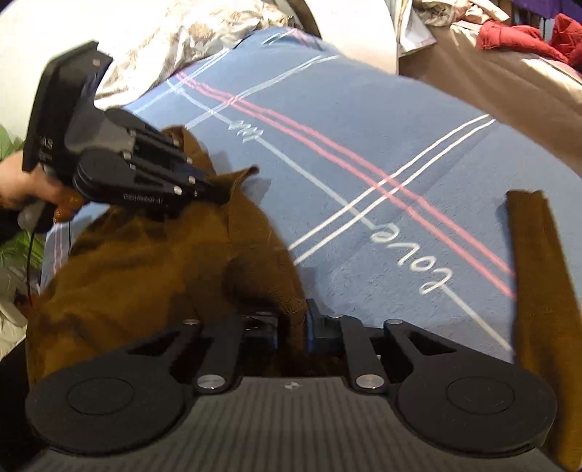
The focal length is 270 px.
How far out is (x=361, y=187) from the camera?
221 millimetres

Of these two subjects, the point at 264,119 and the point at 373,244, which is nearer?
the point at 373,244

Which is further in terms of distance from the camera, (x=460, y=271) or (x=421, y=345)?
(x=460, y=271)

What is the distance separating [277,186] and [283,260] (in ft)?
0.336

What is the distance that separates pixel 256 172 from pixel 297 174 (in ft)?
0.137

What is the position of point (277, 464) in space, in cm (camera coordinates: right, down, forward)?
(-0.3, 3.9, 3.5)

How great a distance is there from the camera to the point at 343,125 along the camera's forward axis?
0.278 meters

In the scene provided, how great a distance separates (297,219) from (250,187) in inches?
2.64

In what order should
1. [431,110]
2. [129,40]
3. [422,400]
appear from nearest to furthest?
[422,400] → [431,110] → [129,40]

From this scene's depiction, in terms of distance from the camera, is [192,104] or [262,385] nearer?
[262,385]

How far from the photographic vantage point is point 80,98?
140mm

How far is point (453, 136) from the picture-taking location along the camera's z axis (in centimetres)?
22.7

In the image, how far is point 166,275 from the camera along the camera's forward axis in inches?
6.98

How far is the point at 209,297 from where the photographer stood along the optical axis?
16.3 centimetres

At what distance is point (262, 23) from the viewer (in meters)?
0.581

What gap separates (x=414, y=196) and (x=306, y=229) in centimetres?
9.2

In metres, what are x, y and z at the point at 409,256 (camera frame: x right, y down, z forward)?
(0.080, 0.012, 0.175)

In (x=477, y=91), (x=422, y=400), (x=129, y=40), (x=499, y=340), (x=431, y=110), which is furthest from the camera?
(x=477, y=91)

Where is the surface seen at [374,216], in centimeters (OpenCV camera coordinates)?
(6.3, -1.7, 20.1)

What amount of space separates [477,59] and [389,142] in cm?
79.2

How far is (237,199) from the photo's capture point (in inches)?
8.75

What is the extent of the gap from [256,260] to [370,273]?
7.6 cm

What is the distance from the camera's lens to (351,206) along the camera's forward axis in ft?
0.695
